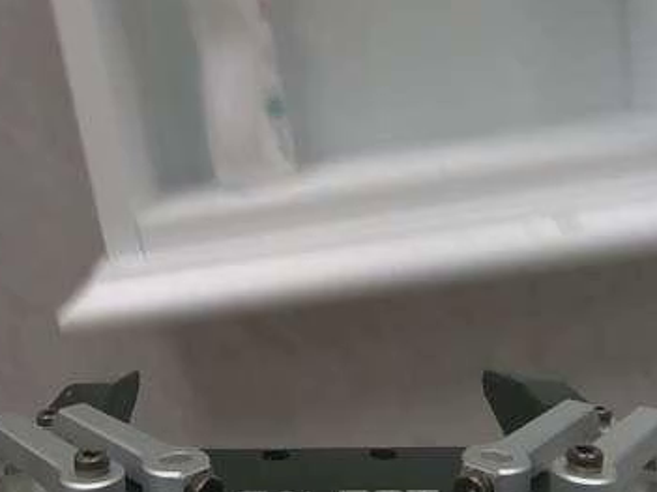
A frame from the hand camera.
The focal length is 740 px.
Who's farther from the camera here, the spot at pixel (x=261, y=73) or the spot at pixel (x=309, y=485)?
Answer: the spot at pixel (x=261, y=73)
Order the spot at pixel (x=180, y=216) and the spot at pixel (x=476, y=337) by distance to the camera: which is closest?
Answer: the spot at pixel (x=180, y=216)
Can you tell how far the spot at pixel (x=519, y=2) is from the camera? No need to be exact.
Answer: 43 cm
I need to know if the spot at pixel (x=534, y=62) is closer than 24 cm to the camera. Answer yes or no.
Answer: no
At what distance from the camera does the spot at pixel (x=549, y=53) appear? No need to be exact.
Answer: 43 cm
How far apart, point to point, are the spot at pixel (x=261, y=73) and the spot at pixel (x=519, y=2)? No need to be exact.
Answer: 17 cm
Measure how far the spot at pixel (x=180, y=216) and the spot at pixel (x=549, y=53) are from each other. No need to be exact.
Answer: 24 cm
